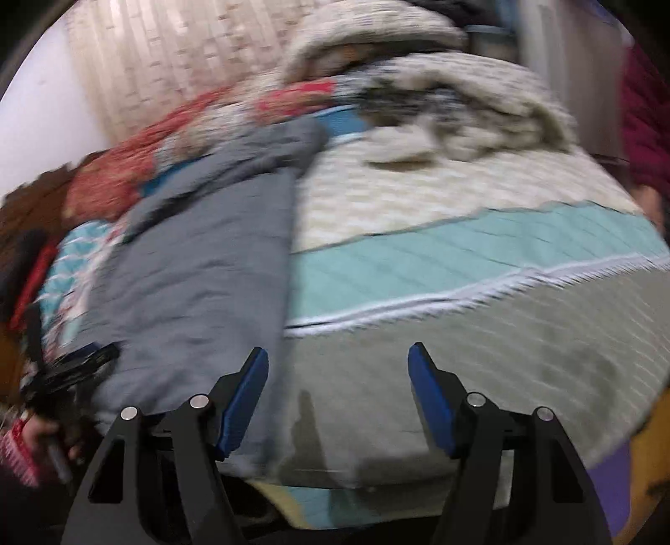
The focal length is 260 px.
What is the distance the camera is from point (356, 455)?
0.393ft

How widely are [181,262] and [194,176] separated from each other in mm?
241

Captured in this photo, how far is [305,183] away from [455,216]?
0.711 ft

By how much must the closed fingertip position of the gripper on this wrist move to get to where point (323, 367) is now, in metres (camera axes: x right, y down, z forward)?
(-0.010, 0.015, 0.029)

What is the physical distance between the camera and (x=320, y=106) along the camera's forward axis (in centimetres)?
59.1

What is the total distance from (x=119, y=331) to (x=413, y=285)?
322mm

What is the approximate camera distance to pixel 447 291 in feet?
0.53

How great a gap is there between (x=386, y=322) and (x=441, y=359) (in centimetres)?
4.3

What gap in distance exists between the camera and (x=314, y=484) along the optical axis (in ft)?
0.38

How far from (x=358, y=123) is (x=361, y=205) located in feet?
1.10

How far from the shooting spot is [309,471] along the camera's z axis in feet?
0.39

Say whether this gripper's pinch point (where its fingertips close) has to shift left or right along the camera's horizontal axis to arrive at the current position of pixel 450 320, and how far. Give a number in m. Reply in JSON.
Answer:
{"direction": "right", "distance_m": 0.070}

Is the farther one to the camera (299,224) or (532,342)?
(299,224)

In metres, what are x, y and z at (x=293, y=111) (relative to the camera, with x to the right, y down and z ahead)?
(-0.123, -0.491, 0.599)

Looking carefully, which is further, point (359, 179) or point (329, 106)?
point (329, 106)

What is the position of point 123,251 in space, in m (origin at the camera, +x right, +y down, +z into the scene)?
(-0.455, -0.073, 0.405)

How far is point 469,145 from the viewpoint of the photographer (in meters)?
0.25

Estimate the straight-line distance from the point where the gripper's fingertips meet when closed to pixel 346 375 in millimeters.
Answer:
28

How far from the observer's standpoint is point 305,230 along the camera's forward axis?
25.8 centimetres

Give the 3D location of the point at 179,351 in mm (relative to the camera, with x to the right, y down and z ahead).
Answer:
(-117, 48, 161)

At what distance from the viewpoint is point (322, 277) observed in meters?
0.21

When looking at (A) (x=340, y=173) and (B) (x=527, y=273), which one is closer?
(B) (x=527, y=273)

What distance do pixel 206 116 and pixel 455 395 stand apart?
0.98m

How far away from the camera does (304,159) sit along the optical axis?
34.8 centimetres

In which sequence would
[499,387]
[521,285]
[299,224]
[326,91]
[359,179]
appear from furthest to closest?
[326,91], [359,179], [299,224], [521,285], [499,387]

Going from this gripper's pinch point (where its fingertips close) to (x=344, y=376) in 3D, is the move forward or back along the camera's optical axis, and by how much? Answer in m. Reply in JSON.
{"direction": "forward", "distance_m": 0.021}

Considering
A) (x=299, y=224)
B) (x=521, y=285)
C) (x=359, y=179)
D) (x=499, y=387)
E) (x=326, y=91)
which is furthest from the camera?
(x=326, y=91)
